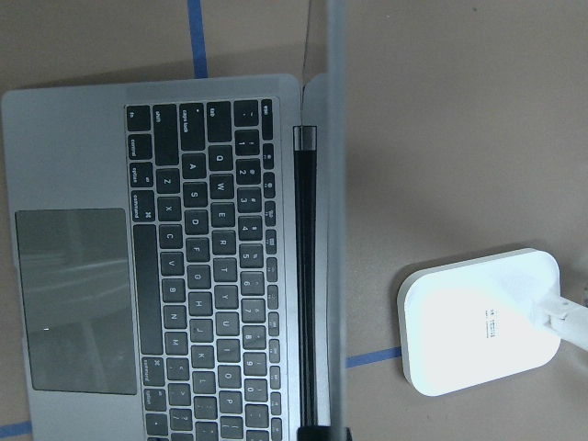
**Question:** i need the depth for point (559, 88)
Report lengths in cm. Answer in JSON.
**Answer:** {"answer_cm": 41.2}

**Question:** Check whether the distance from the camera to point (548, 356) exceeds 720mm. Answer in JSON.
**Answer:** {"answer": false}

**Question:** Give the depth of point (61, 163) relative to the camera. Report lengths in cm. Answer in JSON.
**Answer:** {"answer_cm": 31.5}

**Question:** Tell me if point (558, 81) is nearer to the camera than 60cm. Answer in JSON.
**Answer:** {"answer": true}

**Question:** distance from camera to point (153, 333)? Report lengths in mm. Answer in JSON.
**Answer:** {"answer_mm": 335}

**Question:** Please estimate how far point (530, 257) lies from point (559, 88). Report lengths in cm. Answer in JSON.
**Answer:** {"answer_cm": 16.6}

